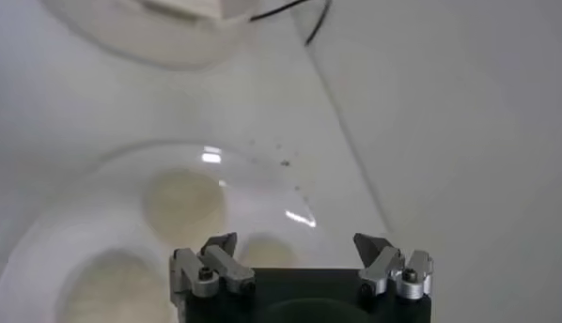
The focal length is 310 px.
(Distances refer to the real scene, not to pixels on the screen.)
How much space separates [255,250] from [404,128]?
296 mm

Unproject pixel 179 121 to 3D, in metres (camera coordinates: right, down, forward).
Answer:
(-0.119, -0.047, 0.363)

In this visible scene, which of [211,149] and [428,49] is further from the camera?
[428,49]

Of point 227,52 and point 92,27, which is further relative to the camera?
point 227,52

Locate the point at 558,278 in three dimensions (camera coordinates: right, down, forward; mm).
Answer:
(289, 122, 315)

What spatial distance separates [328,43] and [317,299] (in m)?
0.488

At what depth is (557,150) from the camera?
309mm

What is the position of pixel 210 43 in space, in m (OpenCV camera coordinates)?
(-0.098, -0.163, 0.428)

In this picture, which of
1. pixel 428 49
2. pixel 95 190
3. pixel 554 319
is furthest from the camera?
pixel 428 49

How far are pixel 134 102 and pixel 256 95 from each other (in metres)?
0.156

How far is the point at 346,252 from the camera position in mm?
387

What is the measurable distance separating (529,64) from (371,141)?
0.725ft

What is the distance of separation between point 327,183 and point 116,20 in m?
0.339

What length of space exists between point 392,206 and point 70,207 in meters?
0.405

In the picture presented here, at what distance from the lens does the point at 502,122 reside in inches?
13.81

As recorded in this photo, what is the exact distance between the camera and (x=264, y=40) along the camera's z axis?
0.477 m

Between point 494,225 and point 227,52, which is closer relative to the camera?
point 494,225

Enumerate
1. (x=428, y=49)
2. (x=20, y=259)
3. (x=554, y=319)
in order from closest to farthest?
(x=20, y=259) → (x=554, y=319) → (x=428, y=49)

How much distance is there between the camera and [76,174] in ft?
0.898

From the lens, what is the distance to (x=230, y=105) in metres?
0.404

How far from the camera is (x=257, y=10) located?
49.6 centimetres

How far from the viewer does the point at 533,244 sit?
1.084ft

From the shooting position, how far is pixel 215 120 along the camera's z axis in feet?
1.266
